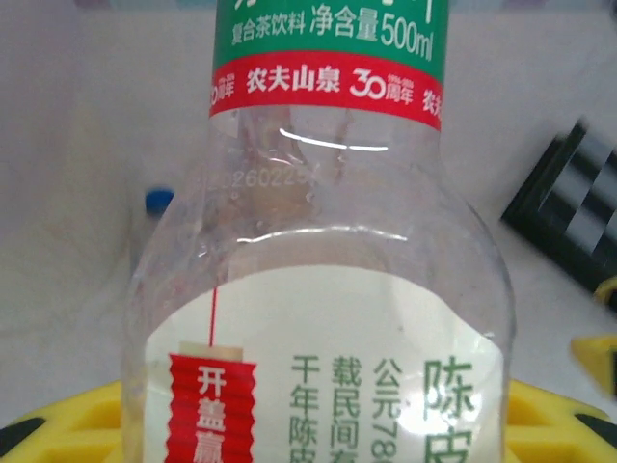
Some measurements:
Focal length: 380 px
Input: What's the distance between the surface at (x=479, y=78) and the surface at (x=272, y=397)?
Output: 62.5 centimetres
Input: Which of these two is further from the camera: the surface at (x=66, y=414), the surface at (x=479, y=78)?
Output: the surface at (x=479, y=78)
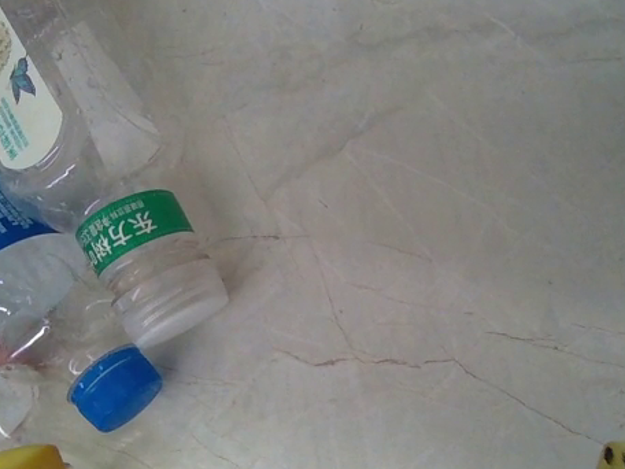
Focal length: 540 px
Input: What's the distance between the surface at (x=583, y=50) and the surface at (x=106, y=224)?
Output: 17.6 centimetres
Input: Which of these two is further from the camera: the surface at (x=13, y=40), the surface at (x=95, y=431)?
Output: the surface at (x=95, y=431)
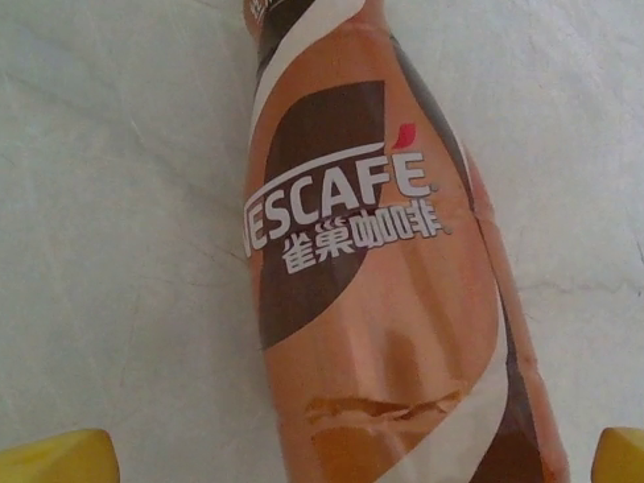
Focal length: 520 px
Input: What's the distance between the surface at (x=350, y=467) and the surface at (x=576, y=363)?
Output: 12.6 centimetres
Input: Which of these two is further from the camera: the surface at (x=206, y=347), the surface at (x=532, y=333)?
Output: the surface at (x=532, y=333)
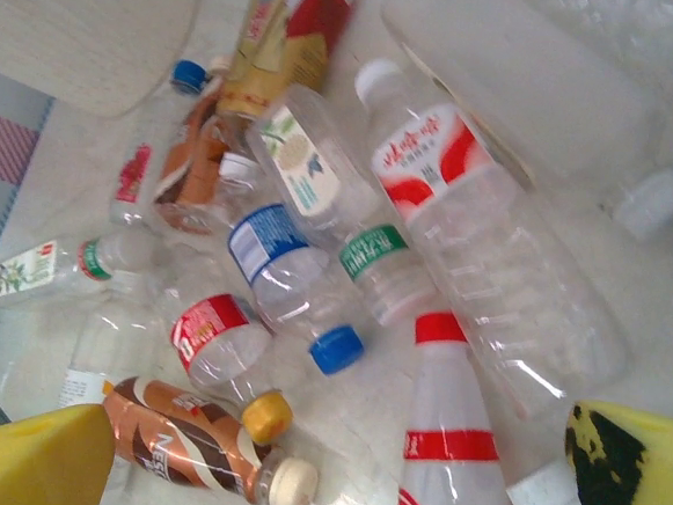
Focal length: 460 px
Input: What's the distance between the surface at (x=178, y=100) and the surface at (x=38, y=487)?
Output: 40.1 centimetres
Input: Which of these two is further from the camera: the surface at (x=361, y=283), the surface at (x=178, y=100)?
Output: the surface at (x=178, y=100)
